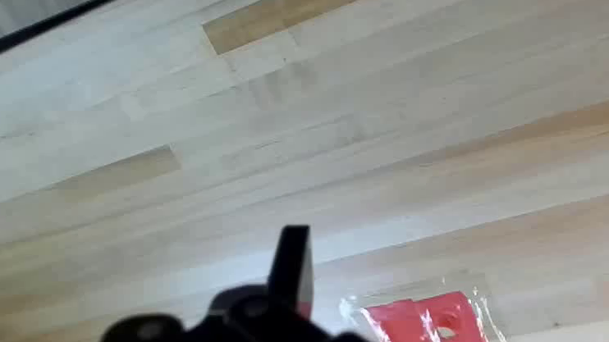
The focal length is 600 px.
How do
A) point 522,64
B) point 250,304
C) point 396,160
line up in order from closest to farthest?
point 250,304 < point 522,64 < point 396,160

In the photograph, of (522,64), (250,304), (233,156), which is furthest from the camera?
(233,156)

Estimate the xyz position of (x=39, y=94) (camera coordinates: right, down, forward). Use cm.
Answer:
(-30.4, -8.8, 73.1)

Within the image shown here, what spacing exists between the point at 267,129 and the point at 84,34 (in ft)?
0.721

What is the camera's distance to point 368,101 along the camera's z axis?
0.614 meters

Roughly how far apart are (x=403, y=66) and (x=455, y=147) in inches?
3.99

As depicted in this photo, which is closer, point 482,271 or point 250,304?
point 250,304

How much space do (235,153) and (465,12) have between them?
297mm

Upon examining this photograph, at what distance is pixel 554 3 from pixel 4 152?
665 mm

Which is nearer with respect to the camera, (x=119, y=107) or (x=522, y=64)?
(x=522, y=64)

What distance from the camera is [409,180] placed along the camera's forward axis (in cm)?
64.4

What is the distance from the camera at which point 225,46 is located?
631 millimetres

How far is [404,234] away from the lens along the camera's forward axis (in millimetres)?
679

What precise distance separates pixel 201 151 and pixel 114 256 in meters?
0.229

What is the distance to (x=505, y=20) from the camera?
0.537m

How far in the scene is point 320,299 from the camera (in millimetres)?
764

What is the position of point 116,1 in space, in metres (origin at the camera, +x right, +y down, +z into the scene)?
(-0.191, -0.174, 0.643)

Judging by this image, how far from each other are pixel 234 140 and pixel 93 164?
195 millimetres

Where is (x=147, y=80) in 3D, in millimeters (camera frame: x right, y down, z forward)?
(-170, -98, 679)

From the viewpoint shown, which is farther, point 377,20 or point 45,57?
point 45,57

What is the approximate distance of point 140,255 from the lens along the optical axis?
813mm

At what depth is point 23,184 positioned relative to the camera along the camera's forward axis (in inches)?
31.81

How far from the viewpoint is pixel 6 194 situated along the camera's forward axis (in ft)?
2.712
